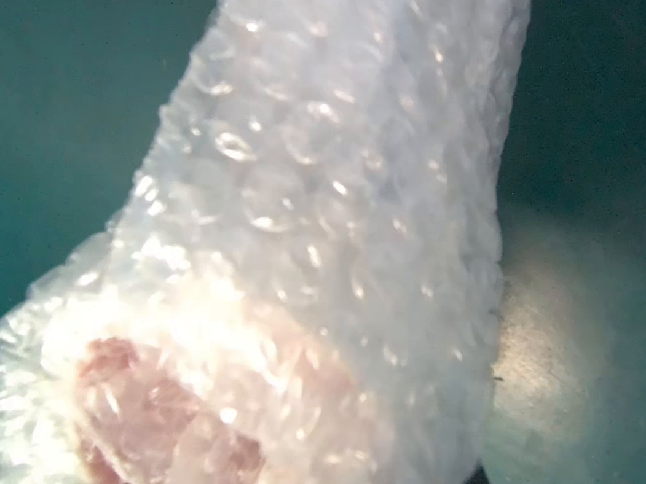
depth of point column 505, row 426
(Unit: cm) 15.1 centimetres
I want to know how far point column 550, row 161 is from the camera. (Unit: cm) 12.1 centimetres
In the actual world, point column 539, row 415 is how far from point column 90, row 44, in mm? 222 millimetres
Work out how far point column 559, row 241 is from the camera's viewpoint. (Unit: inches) 4.9 inches
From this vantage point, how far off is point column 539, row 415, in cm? 14.4 centimetres
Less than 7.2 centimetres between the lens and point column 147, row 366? no
